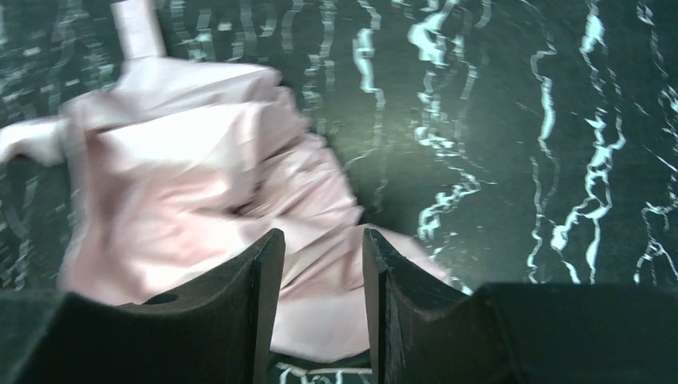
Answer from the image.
Camera-wise, the surface at <297, 186> or the surface at <564, 184>, which is closer?
(A) the surface at <564, 184>
(B) the surface at <297, 186>
(B) the surface at <297, 186>
the depth at the surface at <341, 36>?
(A) 430 mm
(B) 641 mm
(C) 288 mm
(D) 193 mm
(C) 288 mm
Give me the range from the camera to the surface at <248, 270>.
(A) 96 mm
(B) 205 mm
(A) 96 mm
